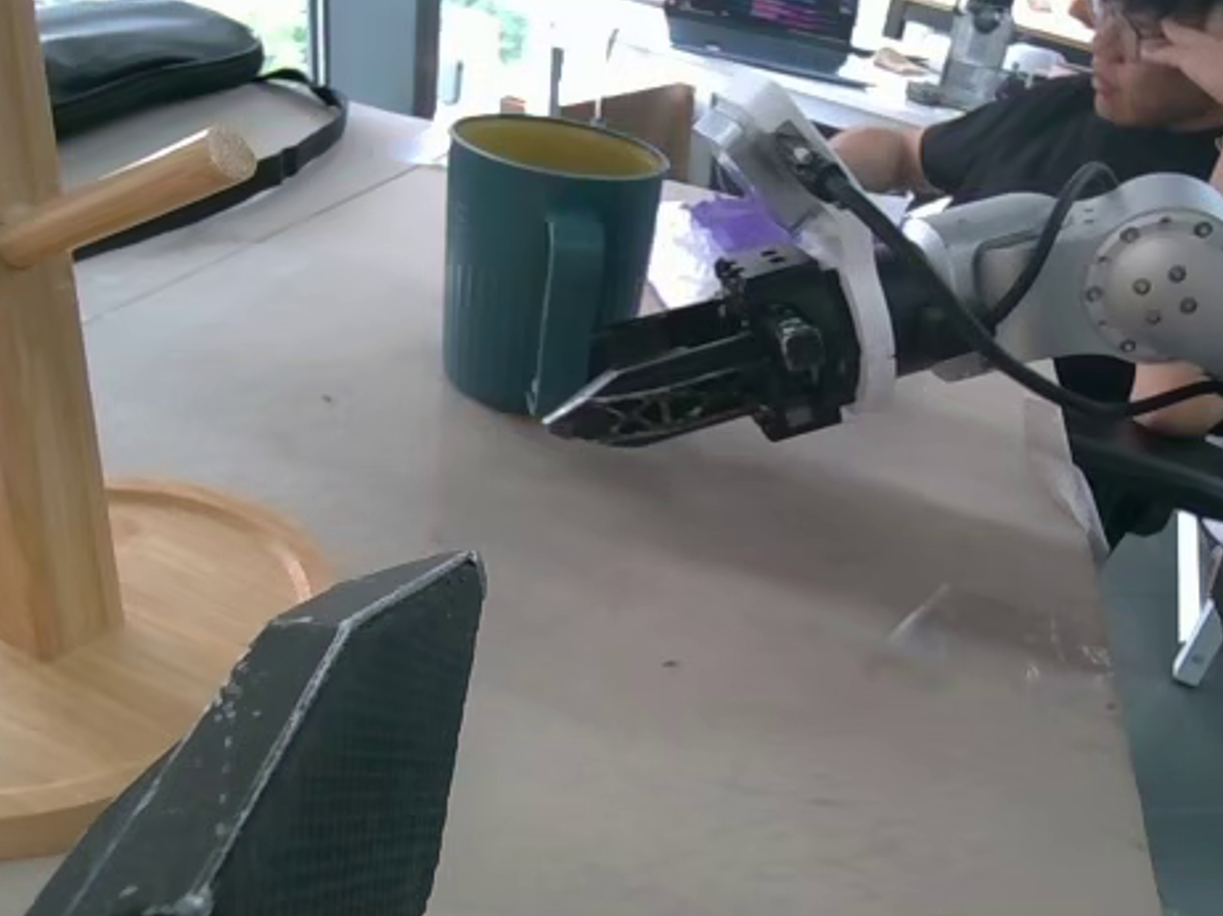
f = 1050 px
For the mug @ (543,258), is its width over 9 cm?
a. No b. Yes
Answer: a. No
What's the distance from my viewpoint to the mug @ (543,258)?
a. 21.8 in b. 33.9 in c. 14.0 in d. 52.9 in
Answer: c. 14.0 in
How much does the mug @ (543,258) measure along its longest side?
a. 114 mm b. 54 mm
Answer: a. 114 mm
